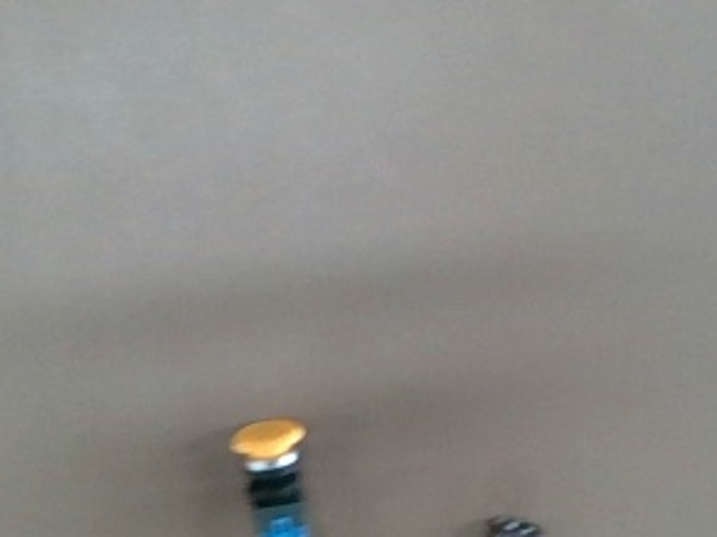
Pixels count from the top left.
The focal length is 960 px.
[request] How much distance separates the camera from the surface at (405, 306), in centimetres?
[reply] 56.2 cm
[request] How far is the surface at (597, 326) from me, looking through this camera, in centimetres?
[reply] 57.8 cm
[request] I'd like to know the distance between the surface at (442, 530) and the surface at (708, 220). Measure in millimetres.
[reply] 246 mm
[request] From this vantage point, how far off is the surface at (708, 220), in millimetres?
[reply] 580 mm
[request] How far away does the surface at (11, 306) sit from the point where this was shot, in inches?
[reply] 20.9 in
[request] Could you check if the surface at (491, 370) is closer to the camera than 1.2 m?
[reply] yes
